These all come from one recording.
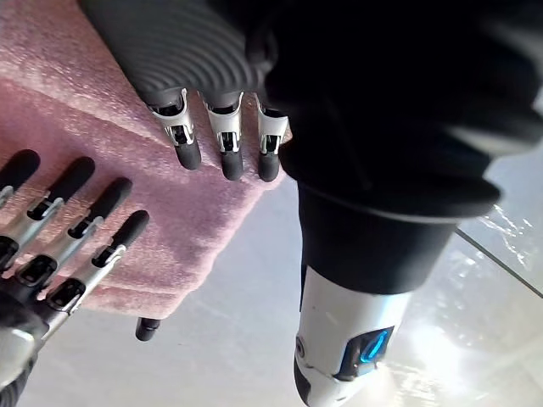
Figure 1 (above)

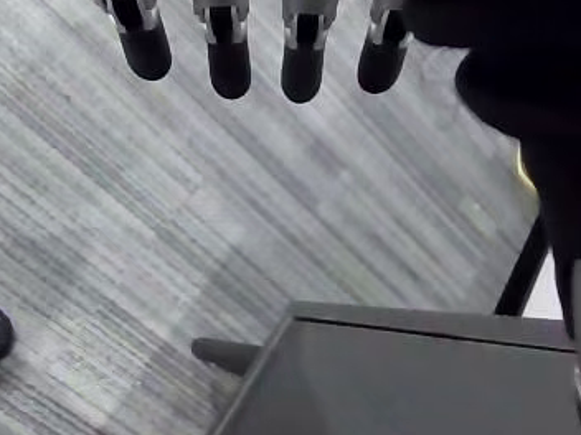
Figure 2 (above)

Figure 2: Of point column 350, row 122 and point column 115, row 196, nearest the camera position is point column 115, row 196.
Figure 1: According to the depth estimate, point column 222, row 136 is 16.3 cm from the camera.
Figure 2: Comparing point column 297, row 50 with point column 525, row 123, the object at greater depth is point column 297, row 50.
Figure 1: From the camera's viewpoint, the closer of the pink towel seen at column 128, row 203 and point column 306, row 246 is point column 306, row 246.
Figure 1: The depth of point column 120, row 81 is 14.1 cm.
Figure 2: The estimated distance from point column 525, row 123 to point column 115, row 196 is 59.1 cm.
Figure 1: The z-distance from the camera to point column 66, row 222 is 19.4 cm.
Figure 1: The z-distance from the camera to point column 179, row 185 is 19.7 cm.
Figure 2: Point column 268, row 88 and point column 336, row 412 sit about 48.6 cm from each other.
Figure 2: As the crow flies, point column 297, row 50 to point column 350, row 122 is 60.1 cm.
